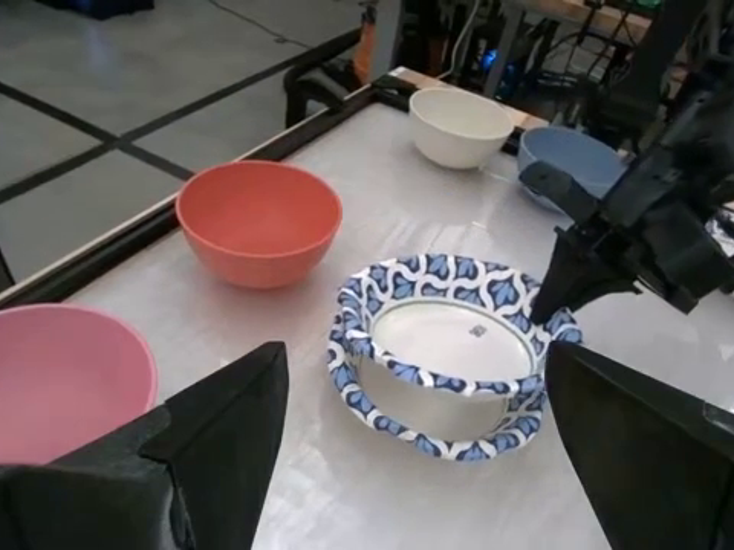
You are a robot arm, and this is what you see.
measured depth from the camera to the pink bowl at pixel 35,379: 338 millimeters
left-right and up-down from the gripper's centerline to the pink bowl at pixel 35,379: 242 millimeters to the left; 125 millimeters down
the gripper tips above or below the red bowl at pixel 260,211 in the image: Below
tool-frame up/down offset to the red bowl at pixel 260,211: 56 millimeters down
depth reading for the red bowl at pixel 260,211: 521 millimeters
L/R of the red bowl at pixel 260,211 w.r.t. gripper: Left
